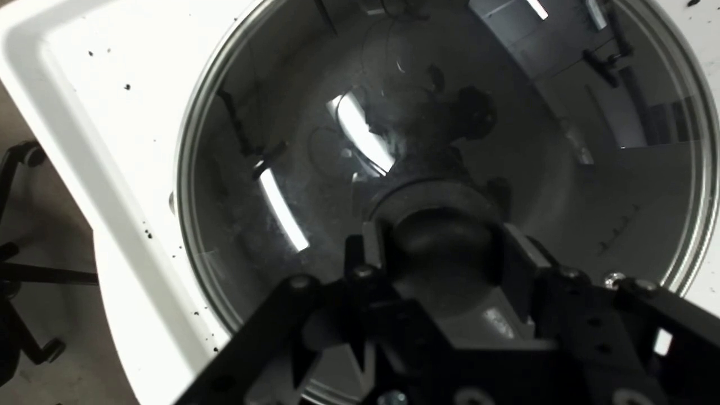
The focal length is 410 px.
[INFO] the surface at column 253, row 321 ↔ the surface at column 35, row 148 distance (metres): 1.441
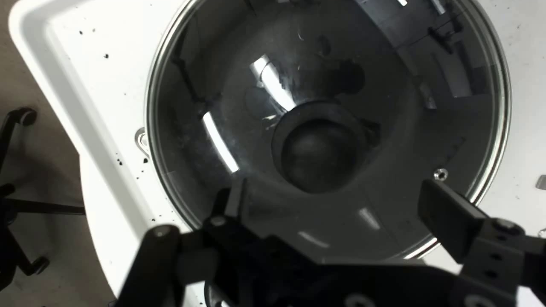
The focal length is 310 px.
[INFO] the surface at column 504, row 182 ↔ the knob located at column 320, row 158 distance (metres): 0.281
